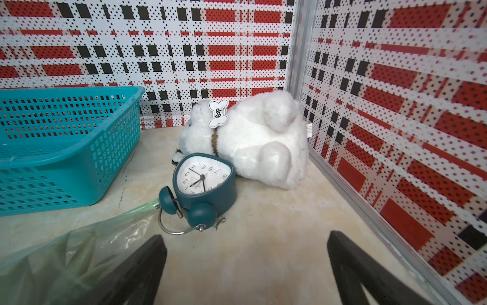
The estimated depth of the teal clock @ (203, 177) from the camera is 24 cm.
Measured from the camera, the white plush toy @ (257, 140) is 25 cm away.
Width-wise, the teal clock @ (203, 177) comes in at 8 cm.
